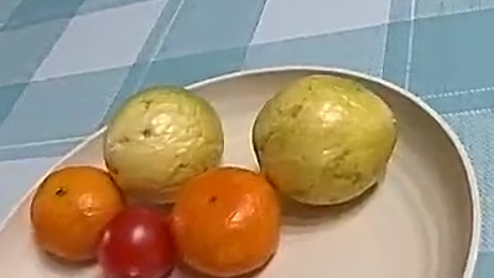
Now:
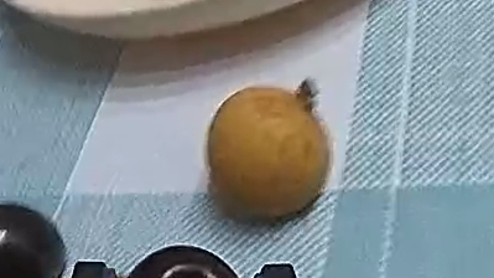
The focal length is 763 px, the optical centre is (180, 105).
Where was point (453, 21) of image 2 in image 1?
out of view
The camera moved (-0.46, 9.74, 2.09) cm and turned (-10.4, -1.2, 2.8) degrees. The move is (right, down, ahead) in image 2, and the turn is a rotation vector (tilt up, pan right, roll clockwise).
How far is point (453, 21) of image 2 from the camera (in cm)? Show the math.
In image 1: out of view, so can't triangulate
Depth ~ 18.1 cm
